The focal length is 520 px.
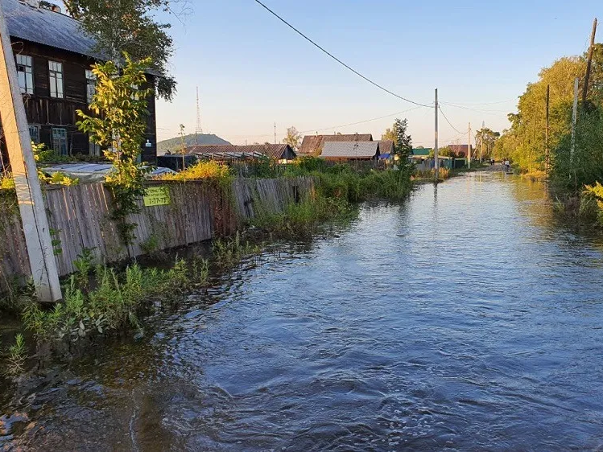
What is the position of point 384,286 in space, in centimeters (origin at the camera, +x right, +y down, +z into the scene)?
(142, 104, 890)

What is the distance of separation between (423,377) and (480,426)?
978mm

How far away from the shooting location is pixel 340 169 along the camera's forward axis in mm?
31073

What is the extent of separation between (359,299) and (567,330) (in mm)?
2965

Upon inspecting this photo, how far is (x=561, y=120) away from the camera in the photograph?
39330 millimetres

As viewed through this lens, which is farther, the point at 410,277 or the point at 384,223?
the point at 384,223

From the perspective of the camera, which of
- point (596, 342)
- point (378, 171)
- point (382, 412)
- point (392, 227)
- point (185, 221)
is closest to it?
point (382, 412)

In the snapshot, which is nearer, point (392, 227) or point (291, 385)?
point (291, 385)

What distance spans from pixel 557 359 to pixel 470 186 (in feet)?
114

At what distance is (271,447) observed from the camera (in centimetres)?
395

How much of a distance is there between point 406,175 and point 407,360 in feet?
98.0

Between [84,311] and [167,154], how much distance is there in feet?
99.3

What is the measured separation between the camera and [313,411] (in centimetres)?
450

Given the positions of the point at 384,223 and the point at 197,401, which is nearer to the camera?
the point at 197,401

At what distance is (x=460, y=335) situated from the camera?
625 cm

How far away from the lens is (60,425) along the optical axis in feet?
14.2

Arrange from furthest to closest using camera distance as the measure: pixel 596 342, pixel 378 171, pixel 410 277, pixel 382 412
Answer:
pixel 378 171 > pixel 410 277 > pixel 596 342 > pixel 382 412

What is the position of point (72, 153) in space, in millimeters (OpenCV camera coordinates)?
(-10965, -3488, 25473)

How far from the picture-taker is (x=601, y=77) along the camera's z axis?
59681 millimetres

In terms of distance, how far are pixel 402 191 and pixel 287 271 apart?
21.5m

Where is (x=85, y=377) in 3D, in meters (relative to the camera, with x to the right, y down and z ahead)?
(-2.13, 1.50, 5.25)

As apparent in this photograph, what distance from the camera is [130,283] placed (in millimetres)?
7109

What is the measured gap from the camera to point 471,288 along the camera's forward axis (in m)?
8.58
